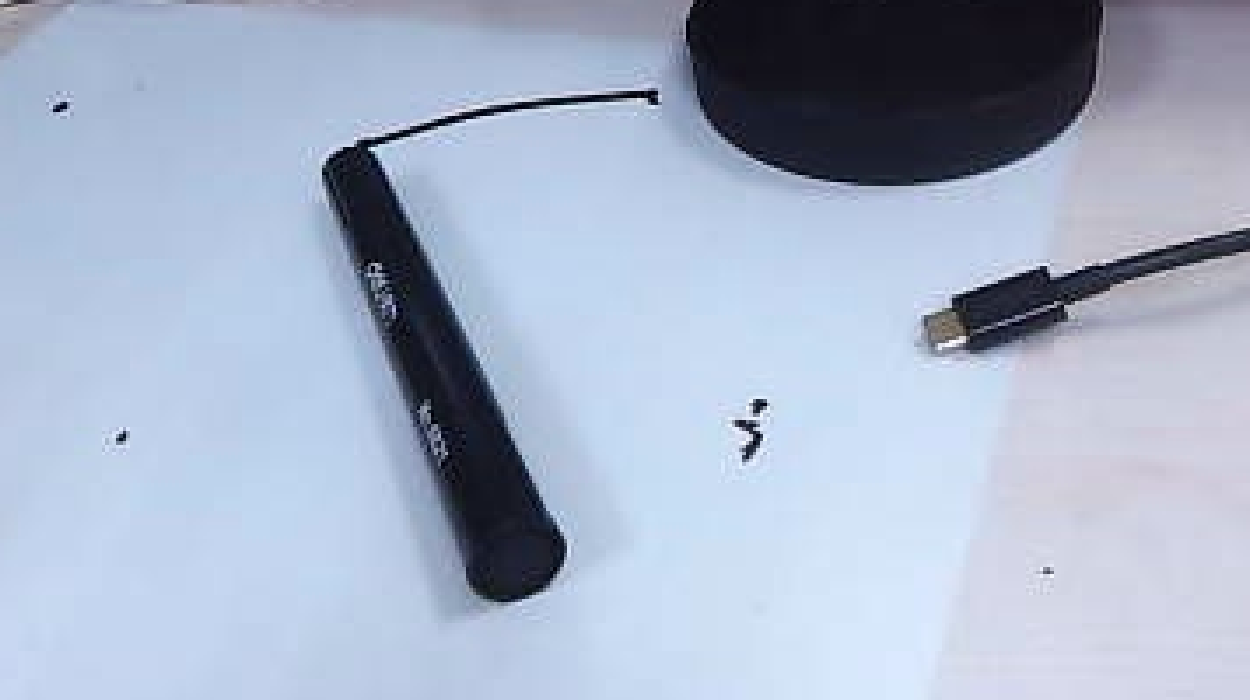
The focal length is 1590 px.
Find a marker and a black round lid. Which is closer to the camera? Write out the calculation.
Marker: at (509, 540), depth ≈ 27.6 cm
Black round lid: at (859, 50), depth ≈ 39.0 cm
Comparison: 27.6 < 39.0
Answer: marker
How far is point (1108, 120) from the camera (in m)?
0.374
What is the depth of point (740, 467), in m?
0.299
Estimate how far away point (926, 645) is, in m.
0.261
